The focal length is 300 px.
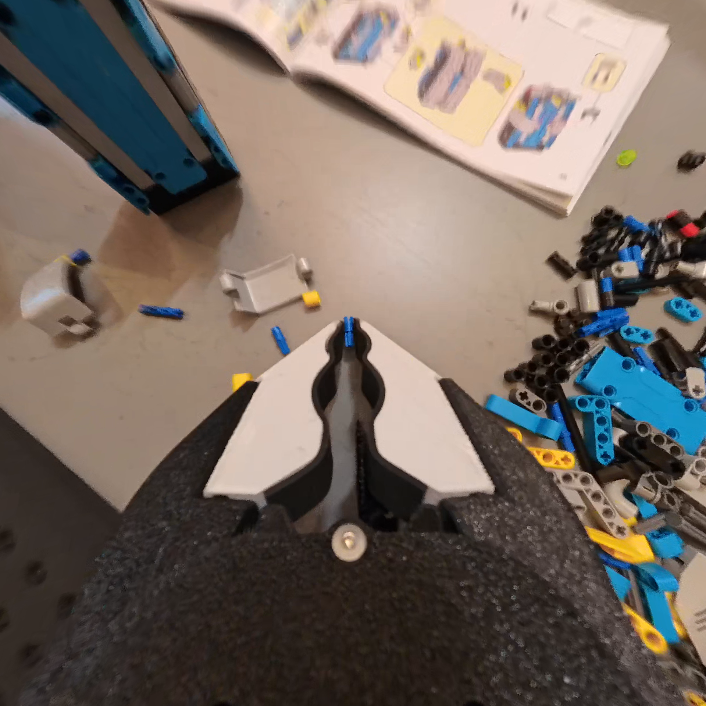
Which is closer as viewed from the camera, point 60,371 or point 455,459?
point 455,459

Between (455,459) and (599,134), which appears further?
(599,134)

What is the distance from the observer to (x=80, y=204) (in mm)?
181

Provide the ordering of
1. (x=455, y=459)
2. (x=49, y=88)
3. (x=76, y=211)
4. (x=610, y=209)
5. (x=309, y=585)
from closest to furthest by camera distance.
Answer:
(x=309, y=585) < (x=455, y=459) < (x=49, y=88) < (x=610, y=209) < (x=76, y=211)

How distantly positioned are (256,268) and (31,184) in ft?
0.51

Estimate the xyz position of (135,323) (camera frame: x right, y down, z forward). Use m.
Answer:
(-0.124, -0.017, 0.169)

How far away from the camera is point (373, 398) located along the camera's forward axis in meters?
0.10

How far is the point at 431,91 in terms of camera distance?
6.74 inches

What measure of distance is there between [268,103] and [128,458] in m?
0.22

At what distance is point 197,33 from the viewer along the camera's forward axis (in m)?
0.19

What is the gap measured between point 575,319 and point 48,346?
0.29 m

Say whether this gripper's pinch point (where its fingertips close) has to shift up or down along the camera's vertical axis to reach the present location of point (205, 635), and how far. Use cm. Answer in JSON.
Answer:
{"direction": "down", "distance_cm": 5.5}

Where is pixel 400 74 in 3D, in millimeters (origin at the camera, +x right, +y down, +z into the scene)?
(28, -160, 171)

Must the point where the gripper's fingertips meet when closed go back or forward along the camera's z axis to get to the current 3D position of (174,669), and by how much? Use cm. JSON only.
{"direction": "back", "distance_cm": 11.3}

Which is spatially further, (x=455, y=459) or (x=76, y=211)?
(x=76, y=211)

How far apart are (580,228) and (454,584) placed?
0.627 ft

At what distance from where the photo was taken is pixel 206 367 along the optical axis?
0.537 feet

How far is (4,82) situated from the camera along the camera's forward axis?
0.10 m

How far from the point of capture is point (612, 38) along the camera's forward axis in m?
0.17

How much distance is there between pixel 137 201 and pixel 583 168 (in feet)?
0.78

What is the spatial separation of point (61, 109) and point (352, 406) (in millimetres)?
166

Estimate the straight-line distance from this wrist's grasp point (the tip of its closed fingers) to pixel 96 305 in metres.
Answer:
0.15

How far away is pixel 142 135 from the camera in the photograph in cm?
12.8

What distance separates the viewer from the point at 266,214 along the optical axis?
175mm

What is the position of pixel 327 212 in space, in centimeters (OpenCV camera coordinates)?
(-1.5, -8.2, 17.3)

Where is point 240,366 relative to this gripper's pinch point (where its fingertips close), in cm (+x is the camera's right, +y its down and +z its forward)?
(-6.1, 2.2, 1.1)

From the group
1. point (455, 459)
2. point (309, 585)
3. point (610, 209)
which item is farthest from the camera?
point (610, 209)
